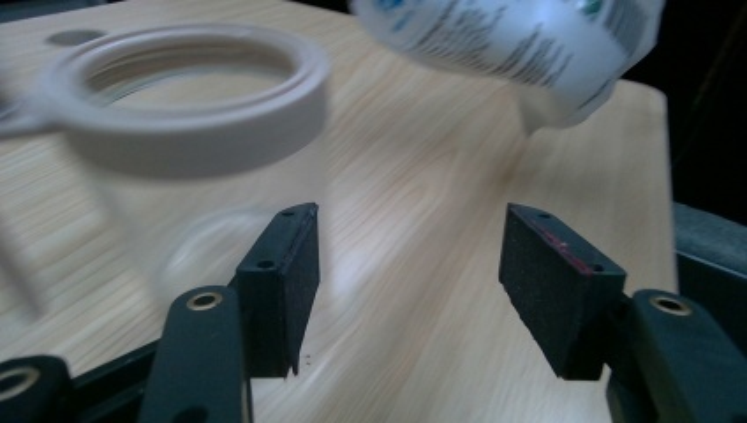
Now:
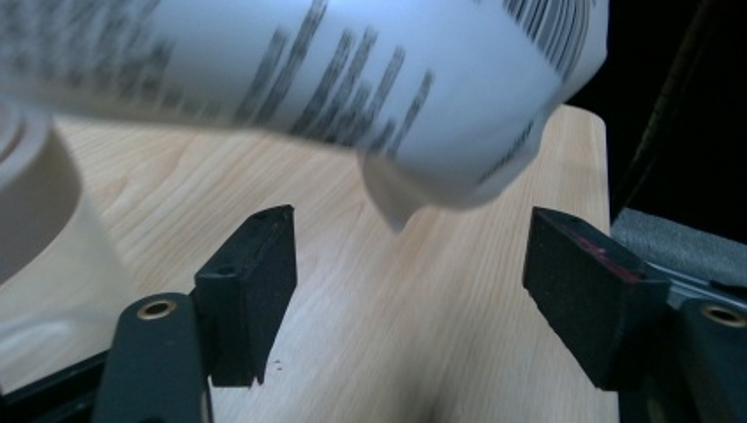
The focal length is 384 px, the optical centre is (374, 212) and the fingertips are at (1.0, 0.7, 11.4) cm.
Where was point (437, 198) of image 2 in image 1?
[554, 116]
